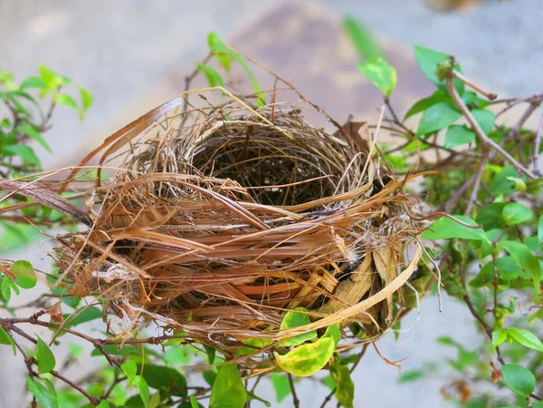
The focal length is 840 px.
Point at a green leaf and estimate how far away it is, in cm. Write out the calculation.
Location: (453, 229)
Edge pixels: (426, 228), (483, 230)
Apparent size = sqrt((483 - 426)**2 + (230 - 228)**2) = 57 px
Physical size ~ 1.8 cm
Depth = focal length * physical size / apparent size = 840 * 1.8 / 57 = 26.5 cm
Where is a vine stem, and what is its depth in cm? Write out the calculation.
Location: (481, 131)
Edge pixels: (445, 78), (530, 178)
Apparent size = sqrt((530 - 445)**2 + (178 - 78)**2) = 131 px
Physical size ~ 4.8 cm
Depth = focal length * physical size / apparent size = 840 * 4.8 / 131 = 30.8 cm
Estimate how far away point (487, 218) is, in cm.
29.6
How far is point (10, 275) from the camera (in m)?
0.249
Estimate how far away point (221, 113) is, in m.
0.297
